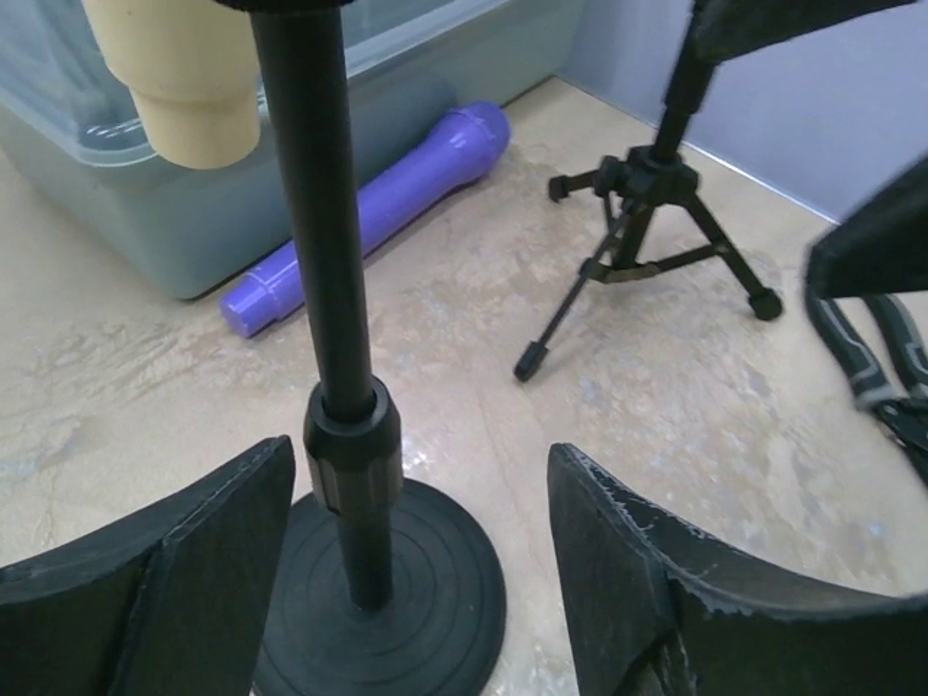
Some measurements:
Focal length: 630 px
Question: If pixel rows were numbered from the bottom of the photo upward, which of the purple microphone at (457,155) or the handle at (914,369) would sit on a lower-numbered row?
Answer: the handle

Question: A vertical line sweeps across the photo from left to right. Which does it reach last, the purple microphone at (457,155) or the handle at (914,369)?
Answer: the handle

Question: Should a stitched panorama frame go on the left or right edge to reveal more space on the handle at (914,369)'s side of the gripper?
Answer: right

